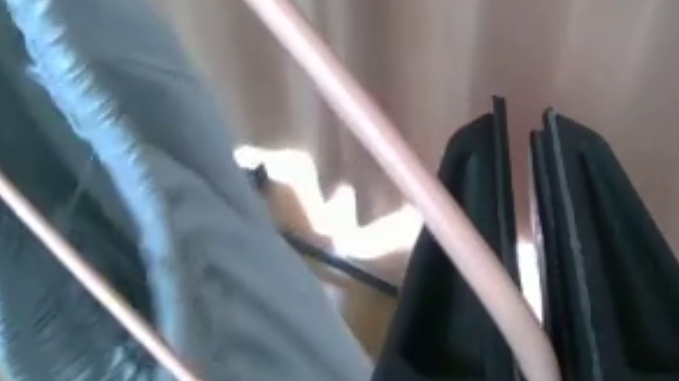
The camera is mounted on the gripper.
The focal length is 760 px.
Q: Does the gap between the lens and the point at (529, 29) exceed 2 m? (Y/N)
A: N
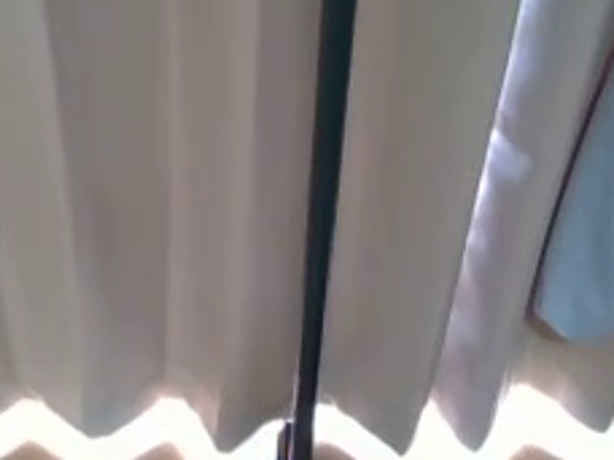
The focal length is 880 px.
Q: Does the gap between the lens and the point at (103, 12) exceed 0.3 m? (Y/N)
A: Y
